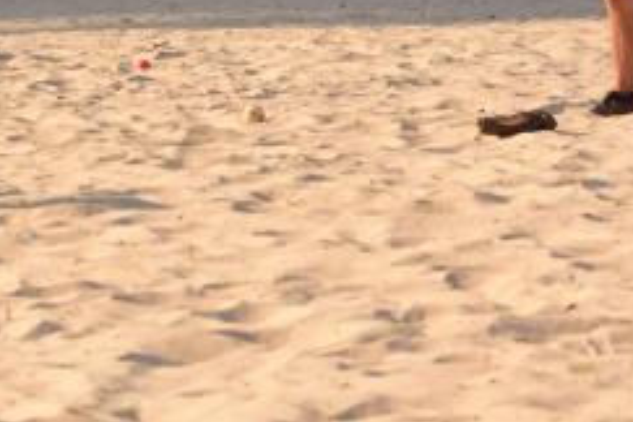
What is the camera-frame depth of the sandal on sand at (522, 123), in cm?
1109.4
